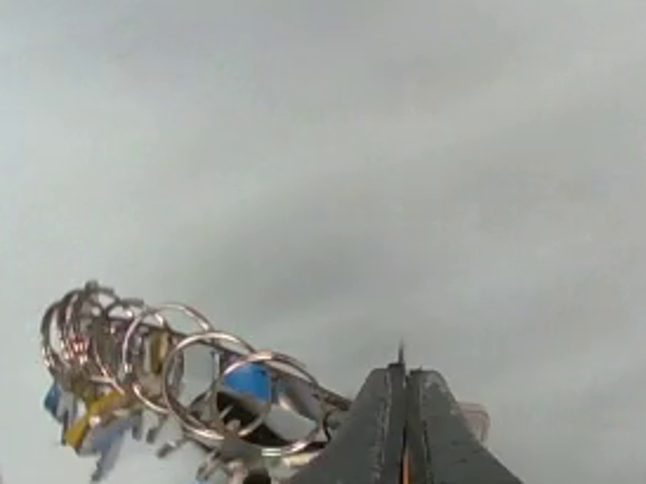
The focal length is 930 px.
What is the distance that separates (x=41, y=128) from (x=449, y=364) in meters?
0.197

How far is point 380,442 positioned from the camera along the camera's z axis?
0.107 m

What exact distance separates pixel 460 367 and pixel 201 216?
0.121 metres

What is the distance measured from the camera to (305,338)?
1.186 feet

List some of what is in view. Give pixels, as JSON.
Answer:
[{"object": "keyring", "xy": [156, 362]}]

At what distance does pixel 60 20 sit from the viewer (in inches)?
16.57

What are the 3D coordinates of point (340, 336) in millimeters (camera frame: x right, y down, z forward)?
(7, 37, 361)

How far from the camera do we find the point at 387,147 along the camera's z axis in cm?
39.3

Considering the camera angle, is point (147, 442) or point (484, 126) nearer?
point (147, 442)

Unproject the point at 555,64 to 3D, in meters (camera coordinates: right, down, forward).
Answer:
(0.104, -0.079, 0.409)

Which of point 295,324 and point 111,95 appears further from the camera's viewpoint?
point 111,95

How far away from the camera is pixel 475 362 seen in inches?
13.99

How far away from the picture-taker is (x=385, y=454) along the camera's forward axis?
10.3cm

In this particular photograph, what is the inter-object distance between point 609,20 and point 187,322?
0.765 ft

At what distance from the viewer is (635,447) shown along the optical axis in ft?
1.116

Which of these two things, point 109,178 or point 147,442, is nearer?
point 147,442

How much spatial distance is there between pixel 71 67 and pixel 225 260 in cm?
11.3

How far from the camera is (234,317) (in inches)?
14.39
